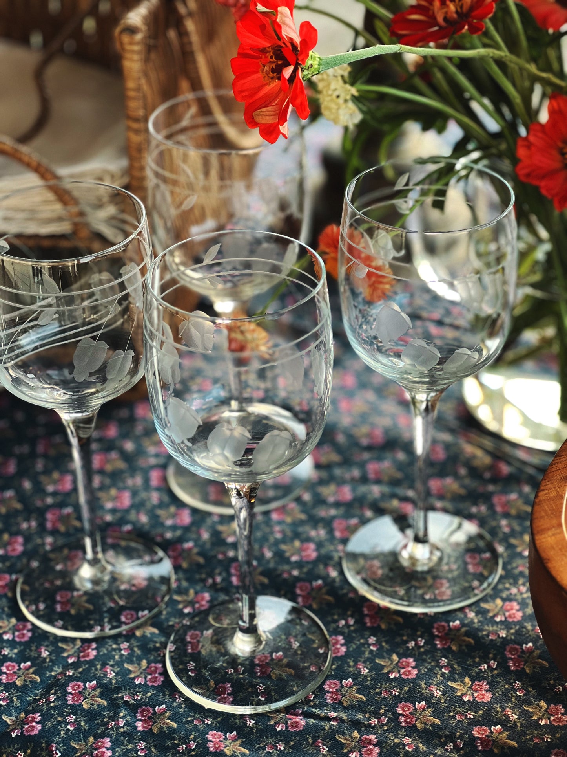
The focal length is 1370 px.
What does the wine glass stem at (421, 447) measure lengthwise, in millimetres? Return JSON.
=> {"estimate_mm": 77}
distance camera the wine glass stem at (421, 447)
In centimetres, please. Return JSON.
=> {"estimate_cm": 59.5}
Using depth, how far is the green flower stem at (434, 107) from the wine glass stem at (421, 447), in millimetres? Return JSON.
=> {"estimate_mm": 146}
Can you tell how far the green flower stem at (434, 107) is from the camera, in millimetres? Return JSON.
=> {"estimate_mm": 587}
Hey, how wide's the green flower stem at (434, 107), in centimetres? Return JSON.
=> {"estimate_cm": 0.3}
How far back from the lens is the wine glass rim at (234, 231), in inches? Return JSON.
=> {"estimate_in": 21.2}
